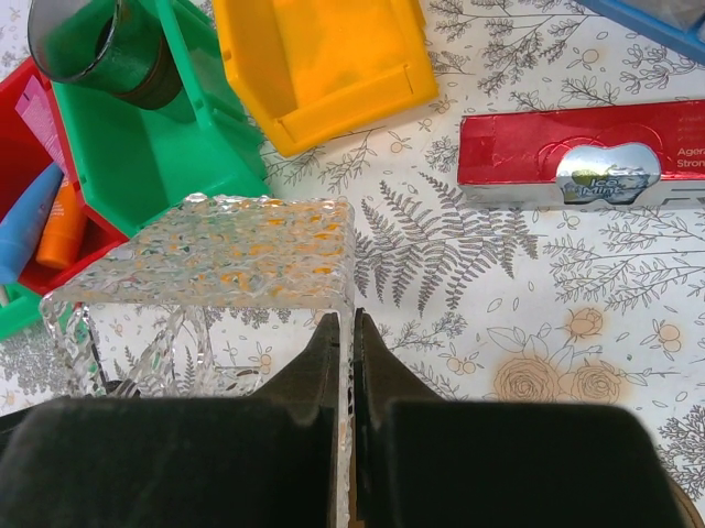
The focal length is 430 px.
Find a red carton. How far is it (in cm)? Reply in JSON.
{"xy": [637, 154], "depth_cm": 22.1}
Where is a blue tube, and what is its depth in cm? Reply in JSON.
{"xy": [23, 222], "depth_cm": 35.6}
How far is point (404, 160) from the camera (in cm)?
31.3
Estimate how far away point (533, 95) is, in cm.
28.2
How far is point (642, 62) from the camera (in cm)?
26.0
